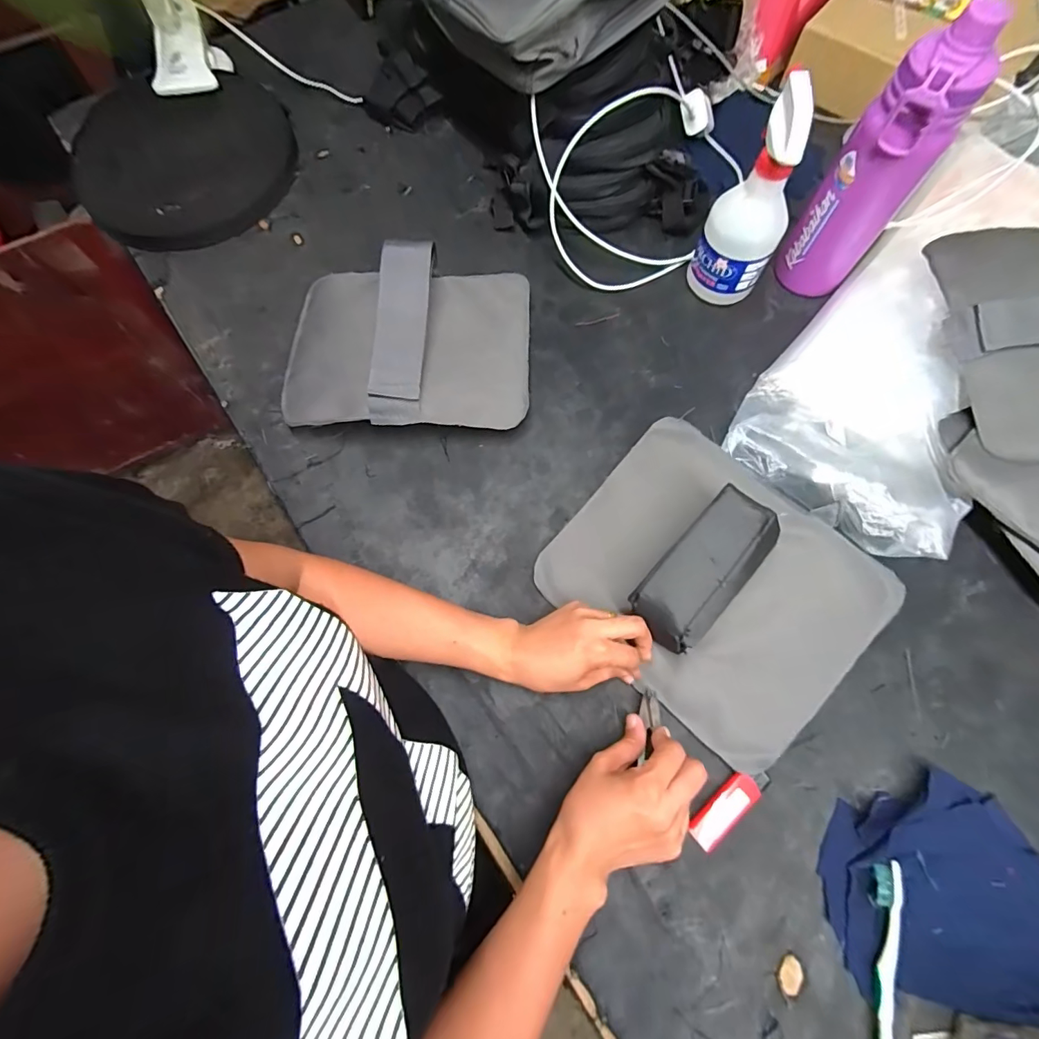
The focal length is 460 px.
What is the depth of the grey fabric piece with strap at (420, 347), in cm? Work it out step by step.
Endpoints: (290, 346), (530, 344)
Real size ≈ 26.4 cm
Size in pixels = √((530 − 290)² + (346 − 344)²) = 240 px
Distance from the camera = focal length × real size ÷ size in pixels = 460 × 26.4 ÷ 240 = 50.6 cm
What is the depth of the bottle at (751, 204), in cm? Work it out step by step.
Endpoints: (812, 88), (694, 293)
Real size ≈ 24.1 cm
Size in pixels = √((812 − 694)² + (293 − 88)²) = 237 px
Distance from the camera = focal length × real size ÷ size in pixels = 460 × 24.1 ÷ 237 = 46.8 cm
